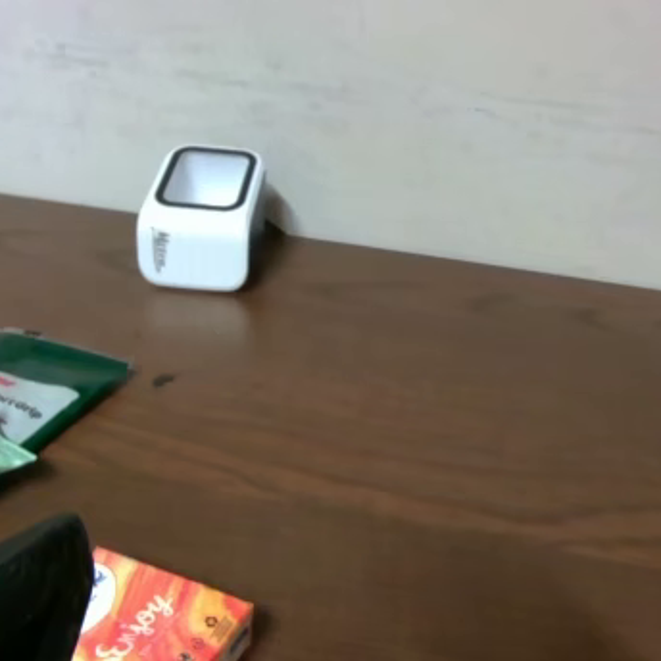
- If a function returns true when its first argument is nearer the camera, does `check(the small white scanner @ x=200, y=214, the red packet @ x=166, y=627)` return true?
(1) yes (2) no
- (2) no
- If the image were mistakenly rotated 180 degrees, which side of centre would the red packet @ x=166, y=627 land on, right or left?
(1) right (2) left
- (1) right
